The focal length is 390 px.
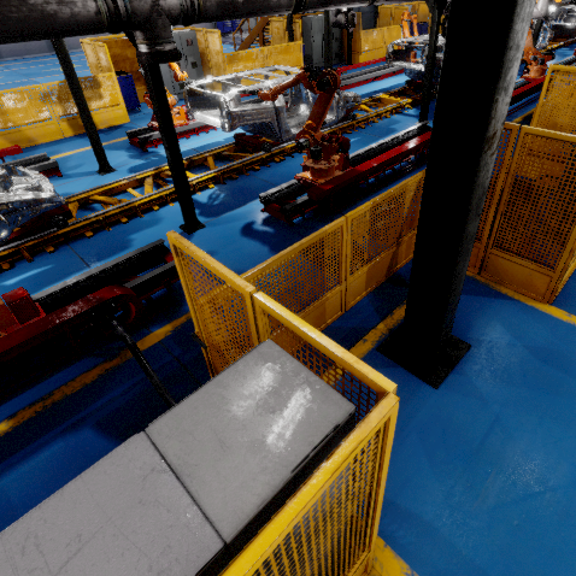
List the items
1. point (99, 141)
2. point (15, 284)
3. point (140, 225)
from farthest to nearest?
point (99, 141), point (140, 225), point (15, 284)

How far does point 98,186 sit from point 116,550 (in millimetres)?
8311

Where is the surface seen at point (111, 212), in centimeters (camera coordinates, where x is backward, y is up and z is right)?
(-751, 145, -329)

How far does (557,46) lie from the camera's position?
1928 centimetres

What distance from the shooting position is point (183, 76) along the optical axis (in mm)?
9056

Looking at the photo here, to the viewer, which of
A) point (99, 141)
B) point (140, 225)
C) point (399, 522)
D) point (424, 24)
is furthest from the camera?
point (424, 24)

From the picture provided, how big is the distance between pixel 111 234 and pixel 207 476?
667cm

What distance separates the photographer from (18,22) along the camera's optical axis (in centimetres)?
399

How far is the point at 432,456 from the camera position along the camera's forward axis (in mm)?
3729

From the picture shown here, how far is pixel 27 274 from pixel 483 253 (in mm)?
7115

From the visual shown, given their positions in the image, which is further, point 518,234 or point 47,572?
point 518,234

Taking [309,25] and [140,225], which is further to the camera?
[309,25]

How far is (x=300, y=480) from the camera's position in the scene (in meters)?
1.63

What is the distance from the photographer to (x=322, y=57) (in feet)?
59.9

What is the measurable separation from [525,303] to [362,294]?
7.45 ft

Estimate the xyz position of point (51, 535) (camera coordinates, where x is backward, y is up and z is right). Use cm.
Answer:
(-148, -85, -81)

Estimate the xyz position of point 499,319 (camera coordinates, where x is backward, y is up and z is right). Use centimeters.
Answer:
(-494, -41, 282)

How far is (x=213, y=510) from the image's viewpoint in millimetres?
1481

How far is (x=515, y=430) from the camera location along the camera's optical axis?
3.82 m

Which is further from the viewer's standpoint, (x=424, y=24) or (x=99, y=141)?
(x=424, y=24)

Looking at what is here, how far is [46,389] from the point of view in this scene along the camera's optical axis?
4768mm

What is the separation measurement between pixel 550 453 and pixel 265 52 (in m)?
16.0

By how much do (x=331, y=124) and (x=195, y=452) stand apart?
33.1ft
